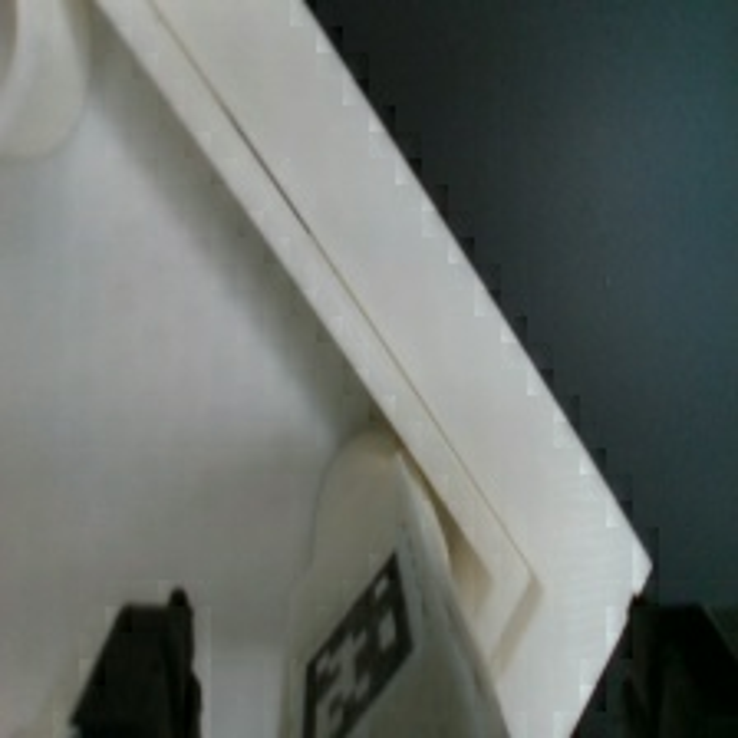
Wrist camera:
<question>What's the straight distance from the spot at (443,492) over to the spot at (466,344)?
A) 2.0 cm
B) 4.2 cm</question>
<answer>A)</answer>
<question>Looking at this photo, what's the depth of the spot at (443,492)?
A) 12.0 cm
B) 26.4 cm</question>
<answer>A)</answer>
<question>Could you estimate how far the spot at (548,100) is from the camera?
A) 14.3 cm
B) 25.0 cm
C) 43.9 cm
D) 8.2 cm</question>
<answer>A)</answer>
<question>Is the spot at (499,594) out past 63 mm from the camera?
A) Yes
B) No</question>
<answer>A)</answer>
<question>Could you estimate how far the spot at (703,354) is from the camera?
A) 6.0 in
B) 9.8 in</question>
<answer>A)</answer>
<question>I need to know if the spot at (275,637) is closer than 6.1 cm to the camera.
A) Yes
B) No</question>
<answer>B)</answer>
